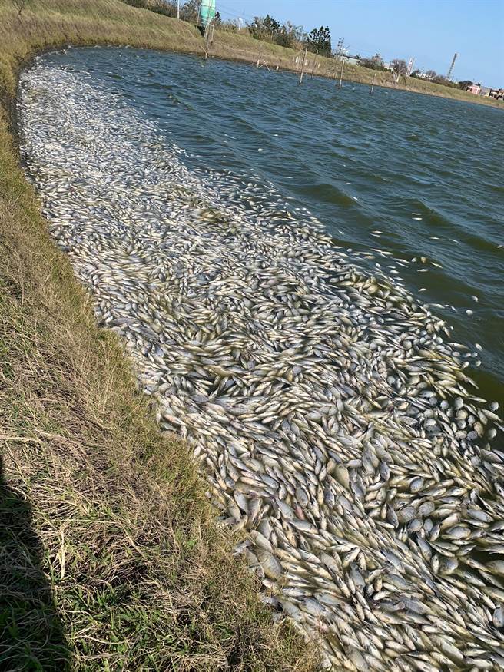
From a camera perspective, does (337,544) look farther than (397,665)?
Yes

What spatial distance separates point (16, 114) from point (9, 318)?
16.8m

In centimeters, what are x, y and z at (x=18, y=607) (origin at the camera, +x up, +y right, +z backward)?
(-223, -191, -359)

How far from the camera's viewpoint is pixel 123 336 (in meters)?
8.16

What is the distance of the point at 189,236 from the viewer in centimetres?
1216

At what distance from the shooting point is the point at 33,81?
24578mm

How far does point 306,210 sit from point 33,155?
9824 millimetres

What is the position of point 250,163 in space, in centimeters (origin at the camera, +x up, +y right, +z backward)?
(789, -5, -2003)

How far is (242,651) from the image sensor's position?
3887 millimetres

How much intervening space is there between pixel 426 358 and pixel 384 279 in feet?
11.4

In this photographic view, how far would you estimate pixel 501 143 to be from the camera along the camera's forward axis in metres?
41.4

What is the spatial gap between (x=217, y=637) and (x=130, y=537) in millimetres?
1220

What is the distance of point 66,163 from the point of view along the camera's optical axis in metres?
15.3

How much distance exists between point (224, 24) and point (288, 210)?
6972 cm

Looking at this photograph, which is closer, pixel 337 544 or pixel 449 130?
pixel 337 544

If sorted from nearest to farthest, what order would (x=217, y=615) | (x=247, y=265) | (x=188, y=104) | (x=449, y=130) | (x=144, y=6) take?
(x=217, y=615)
(x=247, y=265)
(x=188, y=104)
(x=449, y=130)
(x=144, y=6)

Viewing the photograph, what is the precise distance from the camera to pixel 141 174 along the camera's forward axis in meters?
16.0

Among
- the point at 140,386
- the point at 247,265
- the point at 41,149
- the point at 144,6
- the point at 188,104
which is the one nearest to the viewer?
the point at 140,386

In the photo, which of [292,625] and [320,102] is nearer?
[292,625]

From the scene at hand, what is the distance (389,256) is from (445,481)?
858cm

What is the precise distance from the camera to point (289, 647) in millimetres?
4184

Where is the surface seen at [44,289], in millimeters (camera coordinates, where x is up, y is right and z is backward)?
(817, -3624, -7621)

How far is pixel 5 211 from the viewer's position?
9.44 m
